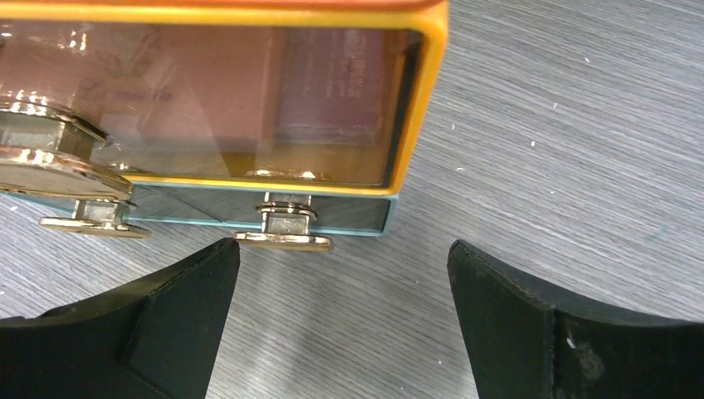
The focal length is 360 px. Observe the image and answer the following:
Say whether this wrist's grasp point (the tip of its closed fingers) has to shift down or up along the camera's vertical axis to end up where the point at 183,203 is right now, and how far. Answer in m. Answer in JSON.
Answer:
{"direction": "up", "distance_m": 0.018}

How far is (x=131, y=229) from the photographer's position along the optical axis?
0.144 m

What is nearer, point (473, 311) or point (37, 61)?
point (37, 61)

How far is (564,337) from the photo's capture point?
2.78 inches

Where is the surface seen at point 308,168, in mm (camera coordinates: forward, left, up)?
(102, 11, 10)

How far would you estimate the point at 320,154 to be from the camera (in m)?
0.093

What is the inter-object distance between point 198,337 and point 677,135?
0.247 metres

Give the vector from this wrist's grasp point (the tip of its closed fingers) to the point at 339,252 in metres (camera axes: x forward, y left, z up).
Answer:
(0.032, 0.001, -0.006)

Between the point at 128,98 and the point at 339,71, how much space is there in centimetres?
4.5

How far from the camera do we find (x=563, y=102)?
19.7 centimetres

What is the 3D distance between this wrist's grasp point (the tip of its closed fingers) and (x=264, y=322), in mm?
60

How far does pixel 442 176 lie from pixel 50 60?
16.3 cm

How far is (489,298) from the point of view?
10.7 cm

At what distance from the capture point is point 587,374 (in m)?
0.064

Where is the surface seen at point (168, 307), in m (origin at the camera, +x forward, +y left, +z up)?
(0.093, 0.046, -0.027)

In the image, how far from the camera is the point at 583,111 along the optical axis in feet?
0.639

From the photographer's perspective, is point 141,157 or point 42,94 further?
point 141,157

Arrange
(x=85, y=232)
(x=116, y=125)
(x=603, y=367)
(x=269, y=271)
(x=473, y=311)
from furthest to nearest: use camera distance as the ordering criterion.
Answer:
(x=269, y=271) → (x=85, y=232) → (x=473, y=311) → (x=116, y=125) → (x=603, y=367)

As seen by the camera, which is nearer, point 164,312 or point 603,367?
point 603,367

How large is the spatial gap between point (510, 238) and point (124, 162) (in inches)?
6.57

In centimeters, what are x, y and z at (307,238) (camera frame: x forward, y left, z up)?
(13.4, 1.5, -1.3)

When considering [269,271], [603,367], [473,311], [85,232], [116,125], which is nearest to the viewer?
[603,367]

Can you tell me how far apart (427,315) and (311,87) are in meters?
0.135

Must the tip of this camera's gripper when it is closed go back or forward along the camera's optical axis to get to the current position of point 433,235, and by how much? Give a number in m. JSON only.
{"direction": "forward", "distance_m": 0.032}

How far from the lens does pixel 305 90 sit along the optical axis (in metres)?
0.070

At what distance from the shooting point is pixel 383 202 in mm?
128

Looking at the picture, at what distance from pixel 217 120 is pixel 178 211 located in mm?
95
